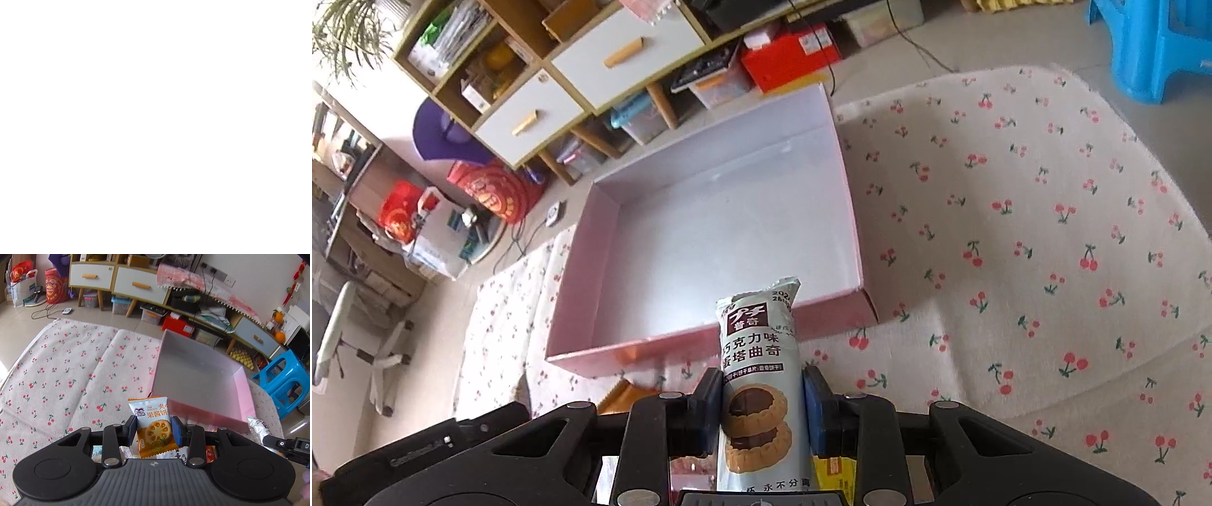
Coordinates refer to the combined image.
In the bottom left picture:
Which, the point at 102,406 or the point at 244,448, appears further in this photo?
the point at 102,406

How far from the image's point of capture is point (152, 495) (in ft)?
0.132

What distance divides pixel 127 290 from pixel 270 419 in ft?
3.404

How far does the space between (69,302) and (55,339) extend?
3.463 ft

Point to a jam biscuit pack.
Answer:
(154, 424)

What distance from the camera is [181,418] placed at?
0.254m

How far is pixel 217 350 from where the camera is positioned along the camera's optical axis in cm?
107.3

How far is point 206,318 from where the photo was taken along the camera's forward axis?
0.863 m

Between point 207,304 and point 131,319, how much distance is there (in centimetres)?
57.7

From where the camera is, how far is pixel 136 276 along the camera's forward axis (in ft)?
2.332

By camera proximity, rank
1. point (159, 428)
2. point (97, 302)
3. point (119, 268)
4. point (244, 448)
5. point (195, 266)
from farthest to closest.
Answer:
point (97, 302)
point (195, 266)
point (119, 268)
point (159, 428)
point (244, 448)

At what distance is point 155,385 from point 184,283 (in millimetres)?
788

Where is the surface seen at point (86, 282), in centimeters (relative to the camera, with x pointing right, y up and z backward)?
(-47.8, 74.0, -74.8)

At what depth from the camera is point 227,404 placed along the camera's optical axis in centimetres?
31.7

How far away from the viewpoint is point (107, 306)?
982 millimetres

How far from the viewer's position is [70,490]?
0.118ft

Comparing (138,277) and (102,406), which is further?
(138,277)

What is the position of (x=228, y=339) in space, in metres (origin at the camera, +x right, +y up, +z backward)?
(0.638, 0.393, -1.069)
